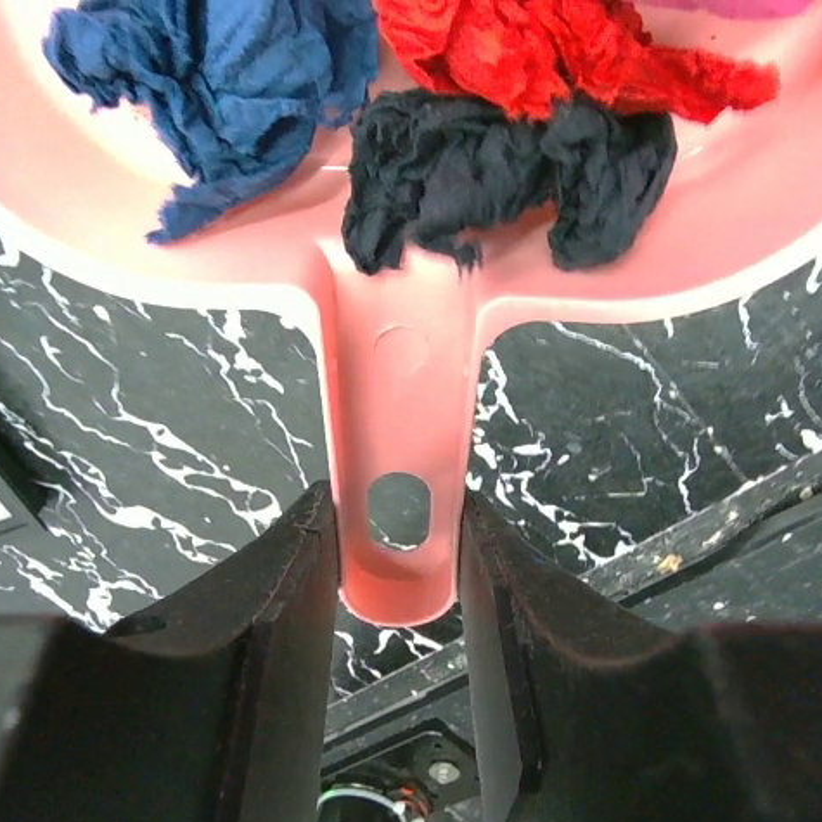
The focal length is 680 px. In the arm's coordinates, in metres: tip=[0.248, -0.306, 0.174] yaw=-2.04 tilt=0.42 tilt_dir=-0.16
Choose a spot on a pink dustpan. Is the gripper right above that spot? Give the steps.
Pink dustpan: pixel (772, 180)
Going straight down, the gripper lands at: (452, 295)
Gap right in the picture ≈ 0.057 m
Gap up in the picture ≈ 0.071 m
Picture right, in the arm's axes = (cos(yaw), sin(yaw)) = (cos(-2.04), sin(-2.04)) = (-0.452, -0.892)
Picture up, in the arm's axes = (-sin(yaw), cos(yaw)) = (0.892, -0.452)
Move = gap right × picture right + gap up × picture up = 0.057 × (-0.452, -0.892) + 0.071 × (0.892, -0.452) = (0.038, -0.083) m
Target = tip + move = (0.248, -0.306) + (0.038, -0.083) = (0.286, -0.389) m
Length of the move = √(0.038² + (-0.083)²) = 0.091 m
Lined up (within 0.02 m)? 0.091 ≥ 0.02, so no
